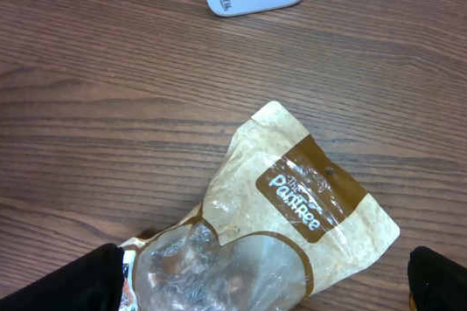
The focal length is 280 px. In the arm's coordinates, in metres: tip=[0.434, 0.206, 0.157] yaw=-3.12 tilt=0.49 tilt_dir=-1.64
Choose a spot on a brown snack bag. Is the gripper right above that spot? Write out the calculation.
Brown snack bag: pixel (288, 228)
Spot straight below the gripper: (265, 209)
Gap right in the picture: about 0.018 m
Gap up in the picture: about -0.015 m
Picture right, in the arm's axes = (cos(yaw), sin(yaw)) = (cos(-3.12), sin(-3.12)) = (-1.000, -0.022)
Picture up, in the arm's axes = (-sin(yaw), cos(yaw)) = (0.022, -1.000)
Move = gap right * picture right + gap up * picture up = 0.018 * (-1.000, -0.022) + (-0.015) * (0.022, -1.000) = (-0.018, 0.015) m
Goal = tip + move = (0.434, 0.206) + (-0.018, 0.015) = (0.416, 0.221) m
Distance to move = sqrt((-0.018)^2 + 0.015^2) = 0.023 m
Lined up (within 0.02 m)? 0.023 >= 0.02, so no
